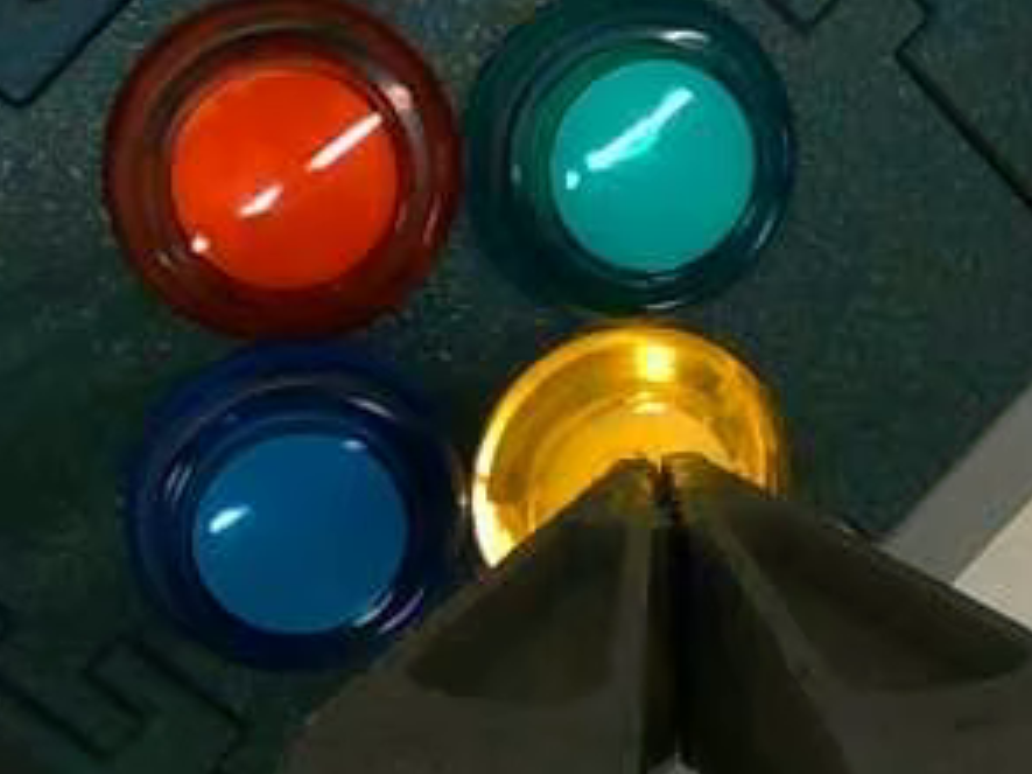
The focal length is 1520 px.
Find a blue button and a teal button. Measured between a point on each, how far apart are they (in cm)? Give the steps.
Blue button: at (299, 513), depth ≈ 14.0 cm
Teal button: at (652, 176), depth ≈ 14.0 cm
Offset in the image plane ≈ 4.5 cm
Depth offset = 14.0 - 14.0 = 0.0 cm
Distance = sqrt(offset in the image plane^2 + depth offset^2) = sqrt(4.5^2 + 0.0^2) = 4.5 cm
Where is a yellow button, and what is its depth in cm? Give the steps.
Position in the image: (641, 390)
Edges: (478, 465), (766, 389)
Apparent size = sqrt((766 - 478)^2 + (465 - 389)^2) = 298 px
Actual size ≈ 3.0 cm
Distance from the camera = focal length * actual size / apparent size = 1520 * 3.0 / 298 = 15.3 cm
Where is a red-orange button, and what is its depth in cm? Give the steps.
Position in the image: (281, 134)
Edges: (169, 175), (400, 175)
Apparent size = 400 - 169 = 231 px
Actual size ≈ 2.0 cm
Distance from the camera = focal length * actual size / apparent size = 1520 * 2.0 / 231 = 13.2 cm
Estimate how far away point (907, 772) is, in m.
0.08
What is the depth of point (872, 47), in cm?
15.1
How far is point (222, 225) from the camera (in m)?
0.13
